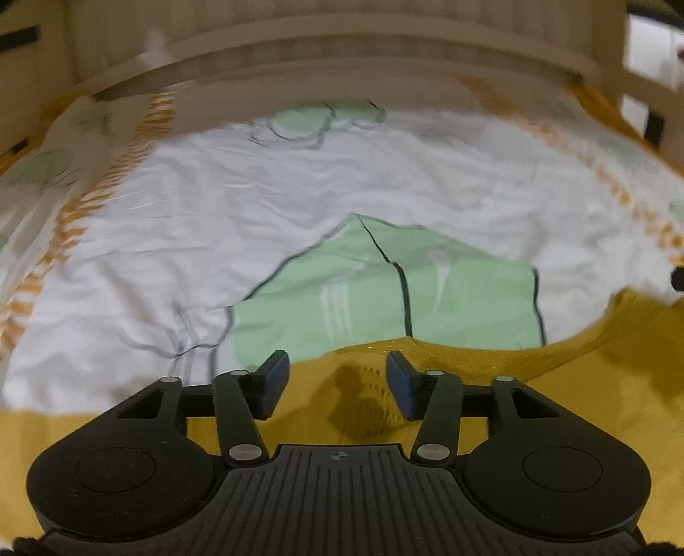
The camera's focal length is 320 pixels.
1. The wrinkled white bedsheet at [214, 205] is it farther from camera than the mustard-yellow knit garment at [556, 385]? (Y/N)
Y
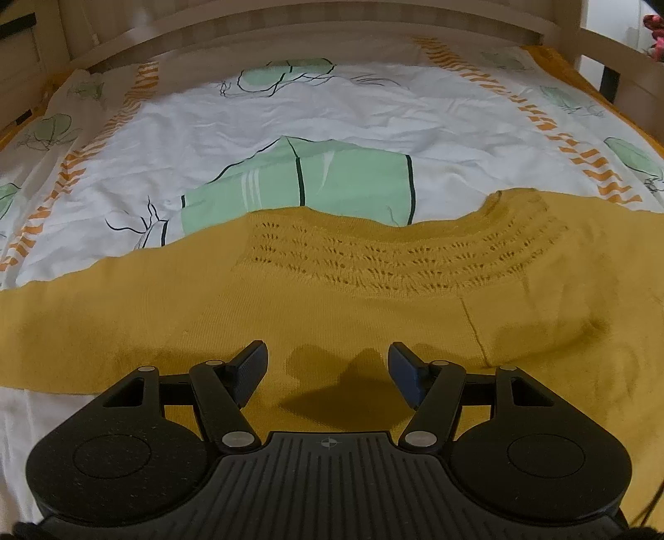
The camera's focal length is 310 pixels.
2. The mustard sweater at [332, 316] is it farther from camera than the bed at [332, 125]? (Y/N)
N
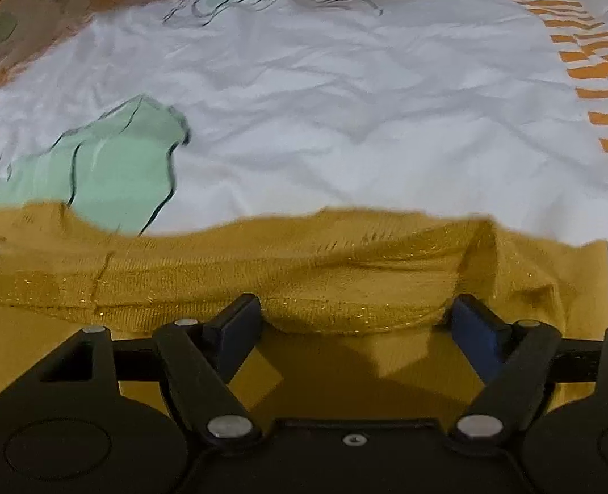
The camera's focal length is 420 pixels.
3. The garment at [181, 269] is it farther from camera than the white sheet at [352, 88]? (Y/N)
N
